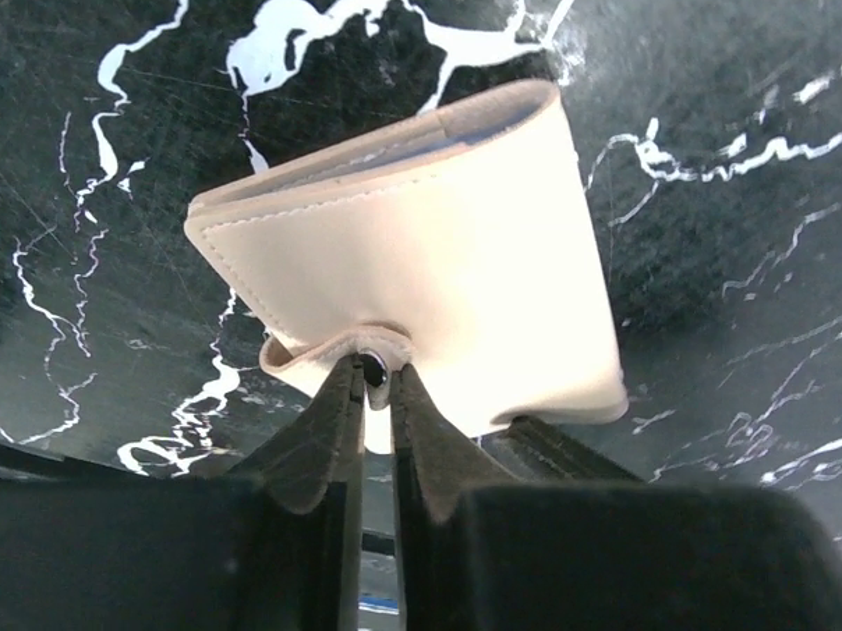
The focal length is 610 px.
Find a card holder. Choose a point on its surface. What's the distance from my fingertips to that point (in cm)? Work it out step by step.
Where the fingertips would meet: at (376, 374), depth ≈ 14.9 cm
Card holder: at (403, 248), depth ≈ 11.8 cm
Ahead = object depth - fingertip depth = 11.8 - 14.9 = -3.1 cm
Right of the fingertips ≈ 0.6 cm
Down from the fingertips ≈ -2.8 cm
Distance = √(ahead² + right² + down²) = √((-3.1)² + 0.6² + (-2.8)²) = 4.2 cm
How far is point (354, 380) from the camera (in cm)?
12.6
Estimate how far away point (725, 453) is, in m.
0.21
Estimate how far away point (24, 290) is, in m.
0.15
